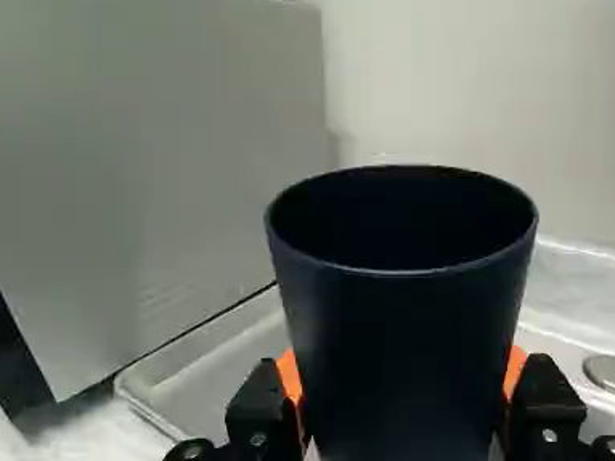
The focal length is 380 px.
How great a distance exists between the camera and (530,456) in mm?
95

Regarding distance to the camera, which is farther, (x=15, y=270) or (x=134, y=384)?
(x=134, y=384)

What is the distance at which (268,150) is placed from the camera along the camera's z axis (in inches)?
17.34

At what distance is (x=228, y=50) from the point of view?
385 mm

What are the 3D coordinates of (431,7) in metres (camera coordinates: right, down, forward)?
(0.140, -0.253, 0.439)

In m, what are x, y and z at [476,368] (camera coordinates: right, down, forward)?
(0.041, 0.034, 0.085)

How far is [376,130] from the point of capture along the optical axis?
0.54m

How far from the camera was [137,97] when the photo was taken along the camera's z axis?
1.107 ft

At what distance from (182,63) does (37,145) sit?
123 millimetres

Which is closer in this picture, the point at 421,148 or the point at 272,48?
the point at 272,48

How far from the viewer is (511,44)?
1.283 ft

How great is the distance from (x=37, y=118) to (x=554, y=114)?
17.38 inches

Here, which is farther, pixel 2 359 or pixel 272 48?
pixel 272 48

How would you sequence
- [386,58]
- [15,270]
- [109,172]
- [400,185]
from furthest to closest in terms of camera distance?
[386,58] → [109,172] → [15,270] → [400,185]

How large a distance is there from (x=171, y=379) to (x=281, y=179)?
0.23 m

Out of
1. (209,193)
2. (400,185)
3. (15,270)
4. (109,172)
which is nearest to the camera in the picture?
(400,185)

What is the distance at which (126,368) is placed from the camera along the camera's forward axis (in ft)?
1.21

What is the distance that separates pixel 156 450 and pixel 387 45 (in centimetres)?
48.5

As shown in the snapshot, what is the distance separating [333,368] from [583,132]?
1.363 ft

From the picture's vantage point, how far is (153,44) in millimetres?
339

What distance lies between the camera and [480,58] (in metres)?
0.42

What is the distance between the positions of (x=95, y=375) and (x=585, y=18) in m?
0.55

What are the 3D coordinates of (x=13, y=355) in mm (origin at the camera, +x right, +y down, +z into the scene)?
(-200, 89, 311)
